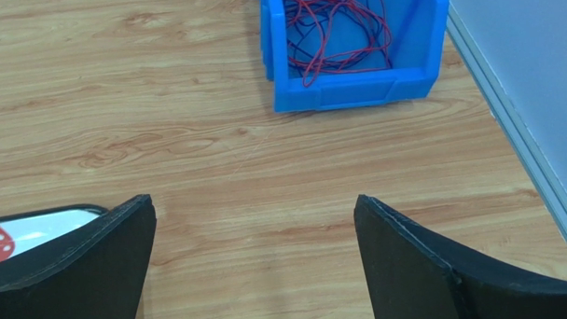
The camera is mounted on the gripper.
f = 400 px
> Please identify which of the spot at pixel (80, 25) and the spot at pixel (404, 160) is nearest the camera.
spot at pixel (404, 160)
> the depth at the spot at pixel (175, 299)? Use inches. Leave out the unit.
13
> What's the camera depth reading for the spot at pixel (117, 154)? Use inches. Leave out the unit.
15
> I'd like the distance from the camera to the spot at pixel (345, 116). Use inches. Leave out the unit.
17
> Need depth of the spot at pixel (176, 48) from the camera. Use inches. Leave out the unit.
18
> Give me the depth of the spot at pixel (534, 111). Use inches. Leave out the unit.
19
